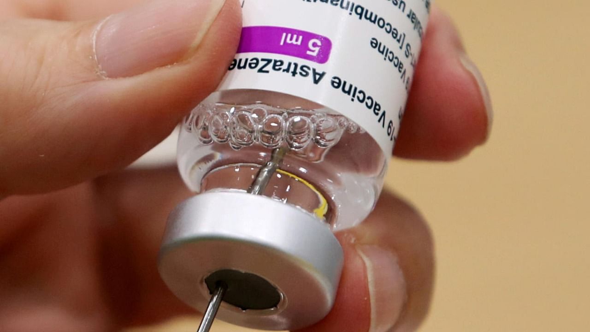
[request] Quick one: is the silver cap under 3.3 centimetres wide?
[reply] Yes
